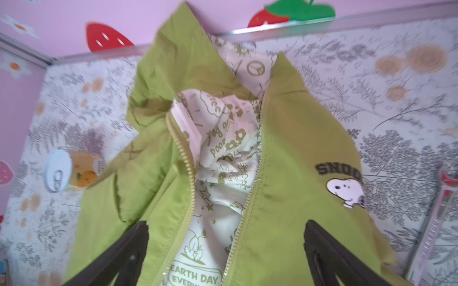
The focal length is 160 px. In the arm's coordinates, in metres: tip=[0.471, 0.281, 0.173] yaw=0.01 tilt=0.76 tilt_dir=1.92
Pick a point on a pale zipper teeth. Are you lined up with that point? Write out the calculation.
Pale zipper teeth: pixel (189, 166)
Going straight down, the gripper lands at: (252, 204)
Offset right in the picture ≈ -0.052 m
Offset up in the picture ≈ 0.041 m
Picture right, in the arm's axes = (cos(yaw), sin(yaw)) = (cos(0.01), sin(0.01)) = (1.000, 0.010)
Picture up, in the arm's axes = (-sin(yaw), cos(yaw)) = (-0.010, 1.000)
Move = offset right × picture right + offset up × picture up = -0.052 × (1.000, 0.010) + 0.041 × (-0.010, 1.000) = (-0.052, 0.040) m
Goal = tip + move = (0.471, 0.281) + (-0.052, 0.040) = (0.419, 0.321) m
Length of the move = √((-0.052)² + 0.040²) = 0.066 m
Lined up (within 0.02 m)? 0.066 ≥ 0.02, so no
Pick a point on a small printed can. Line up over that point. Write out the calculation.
Small printed can: pixel (74, 169)
Going straight down, the gripper lands at: (252, 204)
Offset right in the picture ≈ -0.315 m
Offset up in the picture ≈ 0.047 m
Picture right, in the arm's axes = (cos(yaw), sin(yaw)) = (cos(0.01), sin(0.01)) = (1.000, 0.010)
Picture up, in the arm's axes = (-sin(yaw), cos(yaw)) = (-0.010, 1.000)
Move = offset right × picture right + offset up × picture up = -0.315 × (1.000, 0.010) + 0.047 × (-0.010, 1.000) = (-0.315, 0.044) m
Goal = tip + move = (0.471, 0.281) + (-0.315, 0.044) = (0.156, 0.325) m
Length of the move = √((-0.315)² + 0.044²) = 0.318 m
Lined up before moving (within 0.02 m)? 0.318 ≥ 0.02, so no
